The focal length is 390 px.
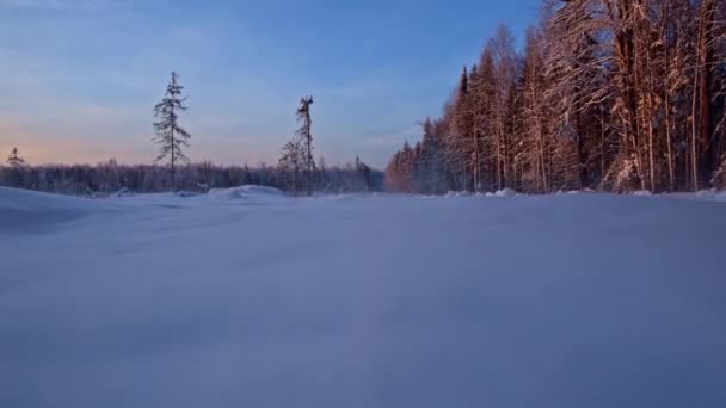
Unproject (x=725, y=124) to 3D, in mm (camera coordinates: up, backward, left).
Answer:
(2091, -10352, -9541)

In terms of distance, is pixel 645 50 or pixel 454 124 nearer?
pixel 645 50

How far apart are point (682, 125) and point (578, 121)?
5354 millimetres

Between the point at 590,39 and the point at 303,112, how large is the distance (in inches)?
758

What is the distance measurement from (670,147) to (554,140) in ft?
30.1

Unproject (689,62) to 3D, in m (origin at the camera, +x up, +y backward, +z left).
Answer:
(3.54, -9.83, -8.16)

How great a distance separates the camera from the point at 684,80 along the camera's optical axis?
29.7ft

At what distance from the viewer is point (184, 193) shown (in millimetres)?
18188

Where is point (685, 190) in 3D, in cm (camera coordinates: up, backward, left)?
(35, -1002, -823)

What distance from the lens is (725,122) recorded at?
35.8ft

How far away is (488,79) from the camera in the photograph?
21734 mm

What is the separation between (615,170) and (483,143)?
47.6 feet

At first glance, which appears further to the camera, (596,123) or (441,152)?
(441,152)

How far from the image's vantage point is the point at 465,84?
32.0 meters

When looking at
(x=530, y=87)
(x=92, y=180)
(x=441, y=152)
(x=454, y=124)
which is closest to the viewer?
(x=530, y=87)

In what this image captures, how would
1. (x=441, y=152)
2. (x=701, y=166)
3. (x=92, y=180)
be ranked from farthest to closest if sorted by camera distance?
(x=92, y=180) → (x=441, y=152) → (x=701, y=166)

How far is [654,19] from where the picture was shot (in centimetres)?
891

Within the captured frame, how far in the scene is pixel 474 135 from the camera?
81.0 ft

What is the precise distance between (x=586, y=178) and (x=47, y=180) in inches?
3468

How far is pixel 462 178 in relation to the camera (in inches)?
1222

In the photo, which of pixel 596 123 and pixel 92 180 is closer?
pixel 596 123

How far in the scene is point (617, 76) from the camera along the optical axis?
938cm

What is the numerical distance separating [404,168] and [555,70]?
40320mm
